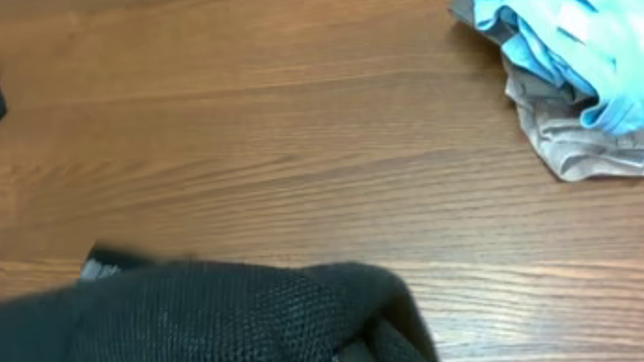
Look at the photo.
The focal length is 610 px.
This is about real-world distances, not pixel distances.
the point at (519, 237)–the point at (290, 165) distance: 0.246 m.
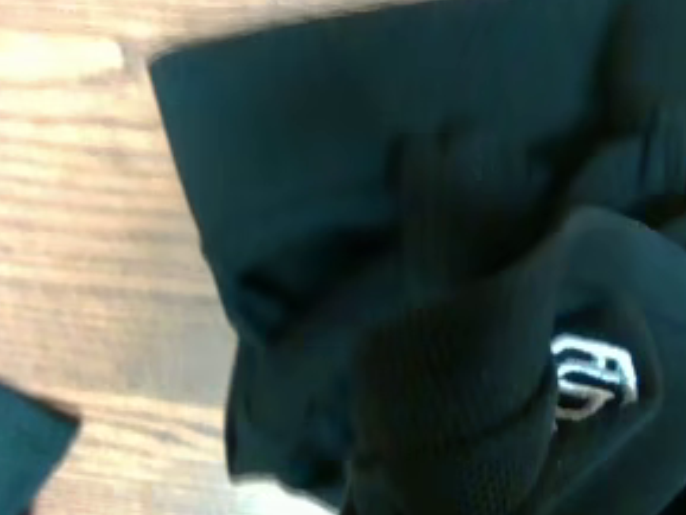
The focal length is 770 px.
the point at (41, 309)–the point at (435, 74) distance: 0.160 m.
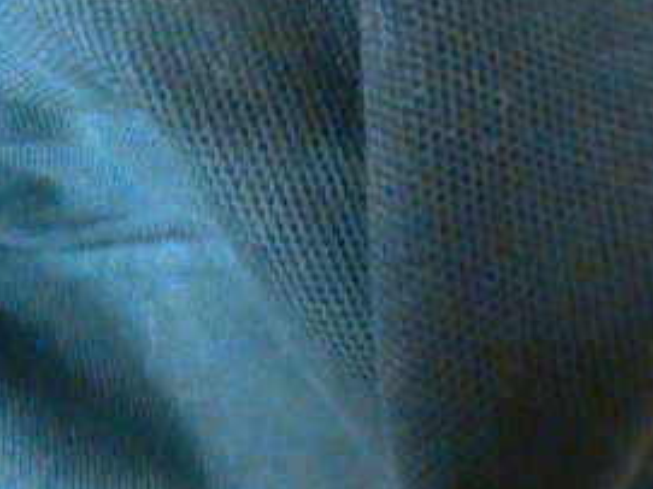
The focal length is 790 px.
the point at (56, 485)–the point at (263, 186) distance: 0.084 m.
